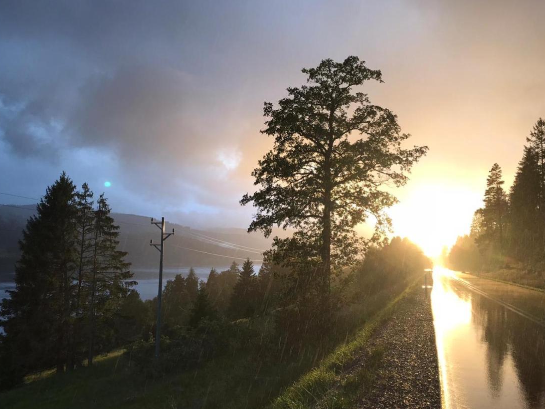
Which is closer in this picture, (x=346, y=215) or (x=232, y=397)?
(x=232, y=397)

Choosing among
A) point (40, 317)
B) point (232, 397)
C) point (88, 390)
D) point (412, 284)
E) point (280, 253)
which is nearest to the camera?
point (232, 397)

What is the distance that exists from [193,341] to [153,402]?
5.87 metres

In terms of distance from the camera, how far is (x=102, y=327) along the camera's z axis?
34.1m

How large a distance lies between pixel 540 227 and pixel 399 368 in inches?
1843

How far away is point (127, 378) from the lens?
73.6ft

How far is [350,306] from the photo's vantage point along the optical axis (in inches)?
780

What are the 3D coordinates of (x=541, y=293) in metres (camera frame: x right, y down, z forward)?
(20.83, 6.89, 24.91)

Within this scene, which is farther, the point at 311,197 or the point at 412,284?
the point at 412,284

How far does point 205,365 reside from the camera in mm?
18455

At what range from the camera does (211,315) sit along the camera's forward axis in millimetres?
36085

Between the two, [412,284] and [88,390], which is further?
[412,284]

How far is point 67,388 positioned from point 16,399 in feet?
12.5

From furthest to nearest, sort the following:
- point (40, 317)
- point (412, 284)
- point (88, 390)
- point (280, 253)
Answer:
point (412, 284), point (40, 317), point (88, 390), point (280, 253)

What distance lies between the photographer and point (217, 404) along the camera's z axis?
10.8 metres

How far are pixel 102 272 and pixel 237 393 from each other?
26.9 m

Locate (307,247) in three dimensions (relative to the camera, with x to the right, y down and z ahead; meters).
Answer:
(1.66, 2.06, 15.24)

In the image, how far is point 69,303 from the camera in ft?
98.7

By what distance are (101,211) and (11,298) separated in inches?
436

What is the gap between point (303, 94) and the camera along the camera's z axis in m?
15.7

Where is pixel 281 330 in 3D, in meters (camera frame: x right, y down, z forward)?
(0.42, 5.62, 14.19)

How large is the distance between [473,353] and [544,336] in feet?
13.1

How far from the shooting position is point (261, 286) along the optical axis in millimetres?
60528
